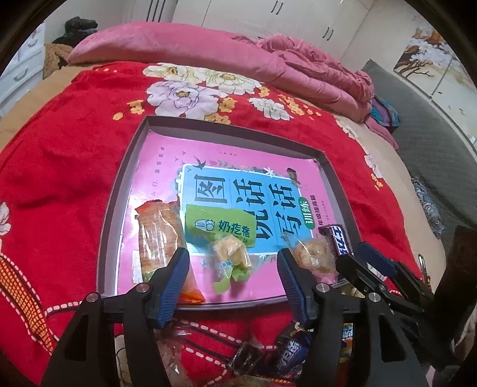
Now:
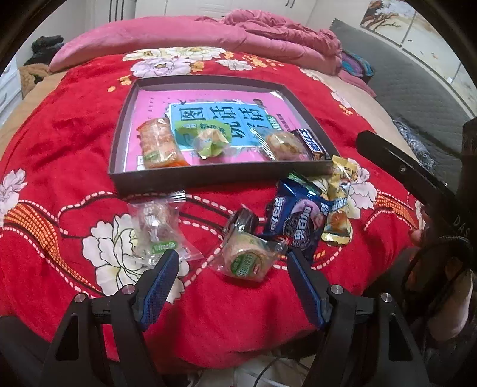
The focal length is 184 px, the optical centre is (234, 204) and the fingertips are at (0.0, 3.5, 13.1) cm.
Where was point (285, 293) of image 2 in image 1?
out of view
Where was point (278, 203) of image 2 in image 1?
[292, 348]
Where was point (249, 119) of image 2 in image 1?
[279, 206]
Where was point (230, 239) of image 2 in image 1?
[233, 378]
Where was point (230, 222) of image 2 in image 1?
[236, 358]
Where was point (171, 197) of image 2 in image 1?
[175, 330]
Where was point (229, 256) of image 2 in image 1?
out of view
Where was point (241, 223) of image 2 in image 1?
[247, 368]
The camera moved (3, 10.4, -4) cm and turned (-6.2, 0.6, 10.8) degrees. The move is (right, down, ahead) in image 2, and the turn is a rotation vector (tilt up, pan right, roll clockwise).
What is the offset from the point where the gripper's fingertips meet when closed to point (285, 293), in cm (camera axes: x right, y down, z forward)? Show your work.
Same point in image 1: out of view, so can't triangulate
Depth by eye ≈ 15.9 cm
Right of the camera ≈ 4.9 cm
Down from the camera ≈ 8.7 cm
From the fingertips = (right, down, depth) − fingertips = (4.9, 8.7, 15.9) − (0.0, 3.5, 13.1) = (4.9, 5.2, 2.8) cm
Between the fingers? no
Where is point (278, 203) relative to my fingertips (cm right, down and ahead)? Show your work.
Same point in image 1: (292, 348)
Lens distortion: too large to triangulate
Depth by eye ≈ 17.4 cm
Right of the camera = (x − centre x) × depth / focal length = (278 − 234) × 17.4 / 184 = 4.2 cm
Down from the camera = (y − centre y) × depth / focal length = (203 − 204) × 17.4 / 184 = -0.1 cm
From the fingertips = (right, down, depth) − fingertips = (4.2, -0.1, 17.4) − (0.0, 3.5, 13.1) = (4.2, -3.6, 4.3) cm
Between the fingers? no
